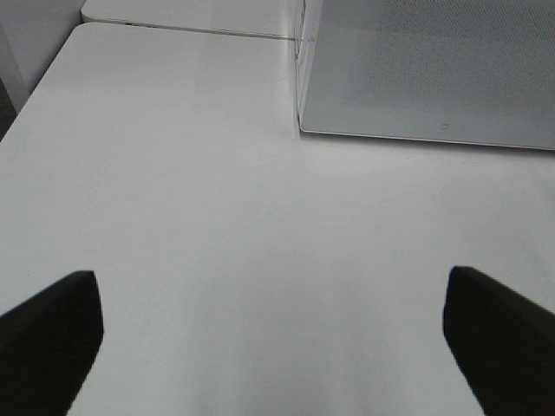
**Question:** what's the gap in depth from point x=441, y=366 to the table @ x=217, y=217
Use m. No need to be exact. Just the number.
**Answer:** 0.09

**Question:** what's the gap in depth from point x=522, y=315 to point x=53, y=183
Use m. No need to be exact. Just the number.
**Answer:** 0.38

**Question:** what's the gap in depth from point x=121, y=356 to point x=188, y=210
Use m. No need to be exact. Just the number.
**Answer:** 0.11

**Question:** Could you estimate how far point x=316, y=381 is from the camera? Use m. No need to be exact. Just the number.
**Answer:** 0.34

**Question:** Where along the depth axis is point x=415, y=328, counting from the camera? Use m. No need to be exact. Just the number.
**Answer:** 0.38

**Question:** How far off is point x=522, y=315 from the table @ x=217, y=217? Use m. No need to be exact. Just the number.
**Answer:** 0.38

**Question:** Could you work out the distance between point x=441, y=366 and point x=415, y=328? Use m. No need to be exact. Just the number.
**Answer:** 0.04

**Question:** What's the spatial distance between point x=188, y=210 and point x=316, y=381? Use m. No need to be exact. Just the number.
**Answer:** 0.21

